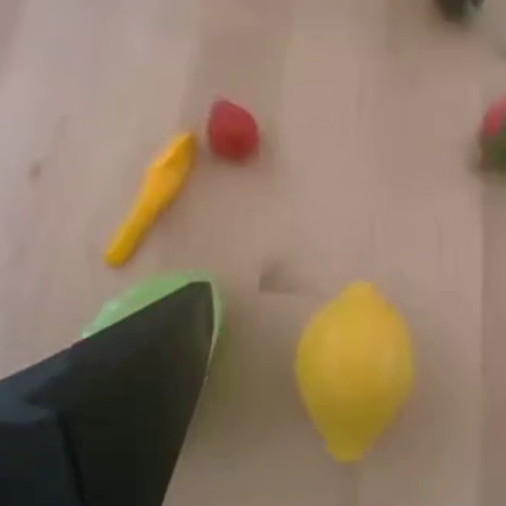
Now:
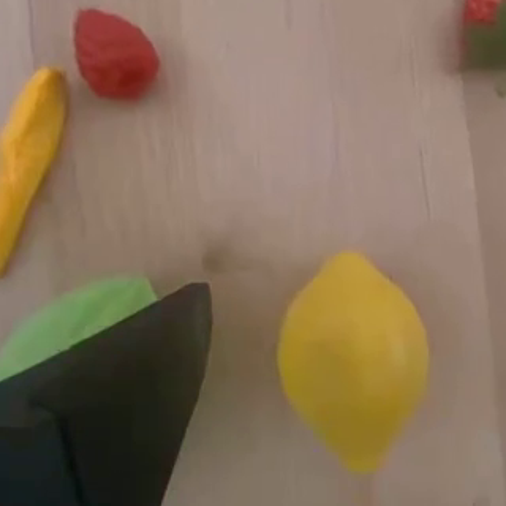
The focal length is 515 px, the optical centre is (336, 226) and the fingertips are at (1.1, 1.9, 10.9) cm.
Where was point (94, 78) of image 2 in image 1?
[215, 142]
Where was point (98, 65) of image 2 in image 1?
[219, 134]
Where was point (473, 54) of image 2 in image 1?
[490, 158]
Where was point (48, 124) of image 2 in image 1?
[179, 166]
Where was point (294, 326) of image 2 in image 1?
[310, 336]
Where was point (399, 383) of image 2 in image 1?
[382, 383]
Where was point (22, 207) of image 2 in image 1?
[150, 218]
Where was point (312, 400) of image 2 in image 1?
[316, 397]
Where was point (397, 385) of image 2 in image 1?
[381, 384]
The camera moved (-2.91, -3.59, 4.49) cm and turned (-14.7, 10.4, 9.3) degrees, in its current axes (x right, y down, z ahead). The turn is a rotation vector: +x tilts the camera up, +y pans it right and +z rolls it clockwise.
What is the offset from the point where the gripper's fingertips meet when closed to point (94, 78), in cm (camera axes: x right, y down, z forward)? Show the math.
In image 1: (215, 142)
Lens distortion: small
Without the rotation = (215, 142) rotated by (14.7, -10.4, -9.3) degrees = (71, 19)
Parallax in y = 19 − 78 = -59 px
Pixels from centre = 19 − 226 = -207 px
Depth = (focal length × move down − pixels from centre × move ahead) ÷ parallax = (515 × (-3.59) − (-207) × 4.49) ÷ (-59) = (-1848.85 − (-929.43)) ÷ (-59) = -919.42 ÷ (-59) = 15.6 cm
Right of the camera = (x − centre x) × depth ÷ focal length = (94 − 336) × 15.6 ÷ 515 = -7.3 cm
Down from the camera = (y − centre y) × depth ÷ focal length = (78 − 226) × 15.6 ÷ 515 = -4.5 cm
From the fingertips = (right, down, depth) − fingertips = (-7.3, -4.5, 15.6) − (1.1, 1.9, 10.9) = (-8.4, -6.4, 4.7) cm
Between the fingers? no
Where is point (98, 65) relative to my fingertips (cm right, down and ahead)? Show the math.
In image 1: (219, 134)
Lens distortion: small
Without the rotation = (219, 134) rotated by (14.7, -10.4, -9.3) degrees = (73, 9)
Parallax in y = 9 − 65 = -56 px
Pixels from centre = 9 − 226 = -217 px
Depth = (focal length × move down − pixels from centre × move ahead) ÷ parallax = (515 × (-3.59) − (-217) × 4.49) ÷ (-56) = (-1848.85 − (-974.33)) ÷ (-56) = -874.52 ÷ (-56) = 15.6 cm
Right of the camera = (x − centre x) × depth ÷ focal length = (98 − 336) × 15.6 ÷ 515 = -7.2 cm
Down from the camera = (y − centre y) × depth ÷ focal length = (65 − 226) × 15.6 ÷ 515 = -4.9 cm
From the fingertips = (right, down, depth) − fingertips = (-7.2, -4.9, 15.6) − (1.1, 1.9, 10.9) = (-8.3, -6.8, 4.7) cm
Between the fingers? no
